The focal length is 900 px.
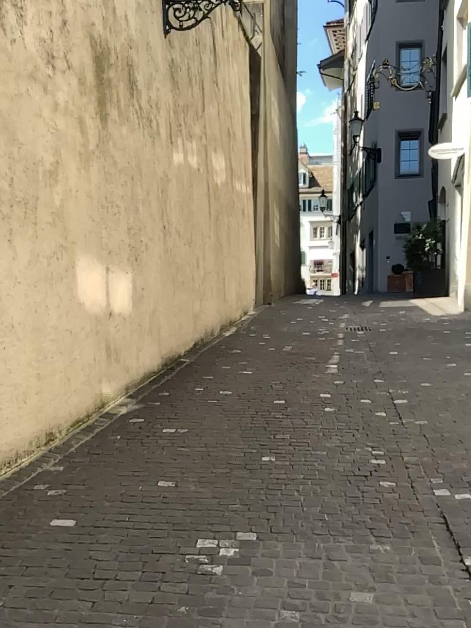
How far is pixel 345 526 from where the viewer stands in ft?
14.3

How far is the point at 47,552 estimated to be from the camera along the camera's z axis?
3937 millimetres

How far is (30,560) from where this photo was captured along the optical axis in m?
3.82

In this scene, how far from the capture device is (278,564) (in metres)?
3.86

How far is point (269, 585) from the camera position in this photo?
362 centimetres

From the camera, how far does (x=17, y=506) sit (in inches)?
182

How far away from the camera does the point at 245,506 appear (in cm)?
469
